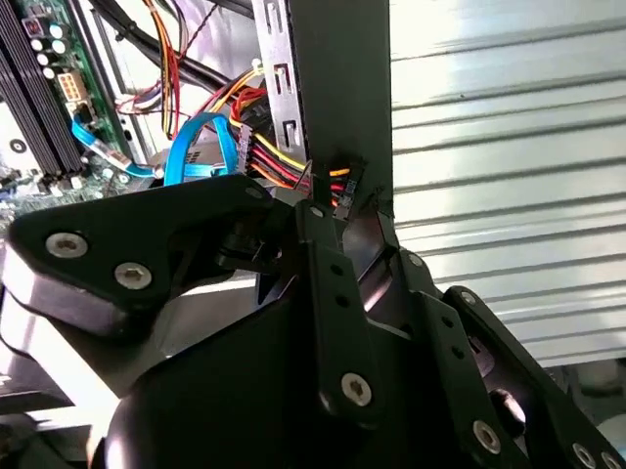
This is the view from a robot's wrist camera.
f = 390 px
Can you see whether the surface at column 525, row 432 or the surface at column 72, row 165 is farther from the camera? -> The surface at column 72, row 165
The surface at column 431, row 151 or the surface at column 172, row 248: which one is nearer the camera? -> The surface at column 172, row 248
Distance of the surface at column 525, row 432 relative to the surface at column 160, row 245? No need to be exact. Write numbers in words. -> Nine centimetres
Estimate the camera's range to the surface at column 111, row 155. No need to be exact. Write numbers in words. -> Twenty-six centimetres
Is the surface at column 160, row 245 more in the foreground than the surface at column 515, row 301? (Y/N) -> Y
How far are the surface at column 431, row 151 and the surface at column 72, row 165 from each other? No need to be exact. Write numbers in words. -> Thirty-one centimetres
So how far is the surface at column 111, row 155 from the surface at column 515, row 301? No need to be exact. Write numbers in words. -> Forty-four centimetres
